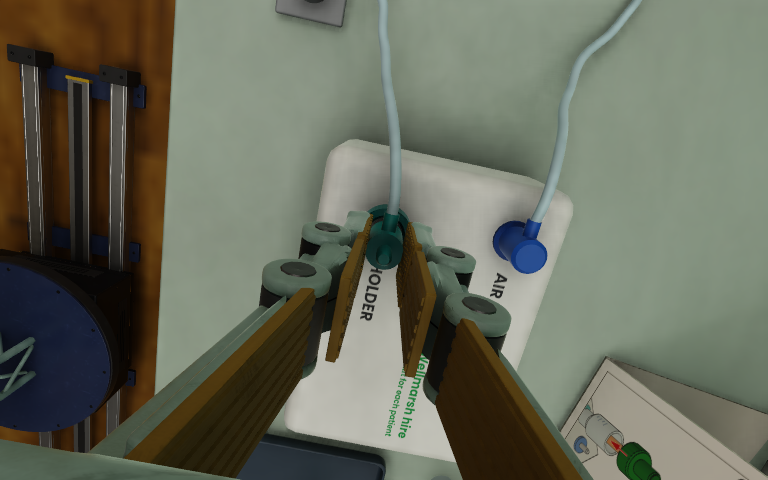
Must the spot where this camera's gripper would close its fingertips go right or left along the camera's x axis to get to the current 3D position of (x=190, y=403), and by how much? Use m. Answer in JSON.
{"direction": "left", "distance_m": 0.032}

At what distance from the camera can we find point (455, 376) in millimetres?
115

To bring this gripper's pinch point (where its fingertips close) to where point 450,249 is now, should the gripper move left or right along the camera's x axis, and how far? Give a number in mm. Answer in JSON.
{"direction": "right", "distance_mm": 29}

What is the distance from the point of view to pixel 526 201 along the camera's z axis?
24.9cm

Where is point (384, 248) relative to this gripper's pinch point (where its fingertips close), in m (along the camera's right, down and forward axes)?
(0.000, -0.005, 0.006)

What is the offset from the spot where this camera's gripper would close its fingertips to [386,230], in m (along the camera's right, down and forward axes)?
(0.001, -0.015, 0.015)

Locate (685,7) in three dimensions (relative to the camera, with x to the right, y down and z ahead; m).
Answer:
(0.217, -0.168, 0.293)

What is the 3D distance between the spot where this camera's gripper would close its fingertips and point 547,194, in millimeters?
97

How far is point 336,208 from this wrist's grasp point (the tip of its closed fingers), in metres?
0.067

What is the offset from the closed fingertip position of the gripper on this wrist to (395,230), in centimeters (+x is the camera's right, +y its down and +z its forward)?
(0.6, -1.5, 1.7)

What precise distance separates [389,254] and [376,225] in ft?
0.110

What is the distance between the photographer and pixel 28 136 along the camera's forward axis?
1.082 meters

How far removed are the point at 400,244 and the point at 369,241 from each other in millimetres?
16

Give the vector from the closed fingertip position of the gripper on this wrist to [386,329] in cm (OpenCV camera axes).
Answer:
(0.2, 5.1, 7.6)

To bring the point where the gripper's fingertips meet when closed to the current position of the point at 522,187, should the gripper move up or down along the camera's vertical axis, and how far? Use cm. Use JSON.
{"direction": "up", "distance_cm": 4.2}

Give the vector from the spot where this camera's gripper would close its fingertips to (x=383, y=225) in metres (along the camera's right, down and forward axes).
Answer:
(0.000, -0.017, 0.016)

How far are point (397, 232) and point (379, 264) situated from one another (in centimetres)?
2.7

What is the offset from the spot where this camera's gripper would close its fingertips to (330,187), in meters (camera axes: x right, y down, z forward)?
(-0.033, -0.042, 0.050)

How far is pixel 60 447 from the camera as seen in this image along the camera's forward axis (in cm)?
143.3

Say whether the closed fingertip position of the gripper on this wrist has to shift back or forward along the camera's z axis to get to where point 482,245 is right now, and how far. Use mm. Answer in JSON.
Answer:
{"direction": "forward", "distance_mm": 57}
